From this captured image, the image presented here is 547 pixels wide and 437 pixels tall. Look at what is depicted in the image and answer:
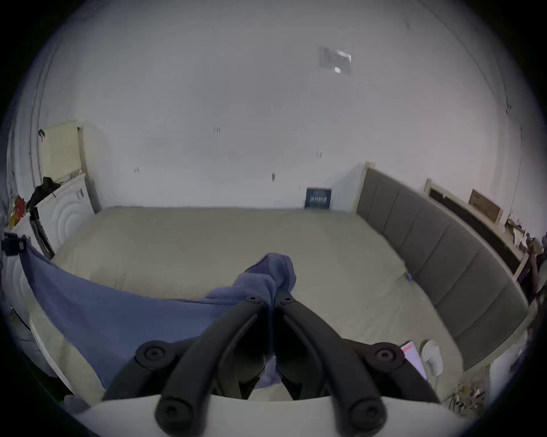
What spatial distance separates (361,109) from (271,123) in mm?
593

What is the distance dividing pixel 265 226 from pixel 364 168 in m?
0.760

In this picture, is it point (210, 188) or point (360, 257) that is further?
point (210, 188)

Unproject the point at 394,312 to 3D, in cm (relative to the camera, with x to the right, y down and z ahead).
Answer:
(41.6, 32.2, 39.3)

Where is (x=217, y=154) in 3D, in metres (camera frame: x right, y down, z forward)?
(-0.332, -0.383, 0.871)

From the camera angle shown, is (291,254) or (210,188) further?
(210,188)

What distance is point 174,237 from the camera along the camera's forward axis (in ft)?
2.322

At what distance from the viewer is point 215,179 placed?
0.939 metres

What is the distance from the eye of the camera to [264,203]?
1033 millimetres

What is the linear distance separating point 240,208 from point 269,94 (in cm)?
72.0

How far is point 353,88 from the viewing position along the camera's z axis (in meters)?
0.706

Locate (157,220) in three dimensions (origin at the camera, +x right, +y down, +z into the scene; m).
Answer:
(-0.710, 0.013, 0.831)

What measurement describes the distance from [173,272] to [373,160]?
1.285 m

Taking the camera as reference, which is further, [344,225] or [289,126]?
[344,225]

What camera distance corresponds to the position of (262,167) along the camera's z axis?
0.930 metres

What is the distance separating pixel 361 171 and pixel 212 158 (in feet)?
3.151

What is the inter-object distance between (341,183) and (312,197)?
0.728 ft

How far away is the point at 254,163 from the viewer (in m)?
0.916

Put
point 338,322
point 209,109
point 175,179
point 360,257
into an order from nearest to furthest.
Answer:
point 338,322, point 360,257, point 209,109, point 175,179

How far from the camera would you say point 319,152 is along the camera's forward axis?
35.44 inches

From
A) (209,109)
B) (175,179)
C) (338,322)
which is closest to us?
(338,322)

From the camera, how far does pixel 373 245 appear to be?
0.719m

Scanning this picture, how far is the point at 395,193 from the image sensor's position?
0.653 meters
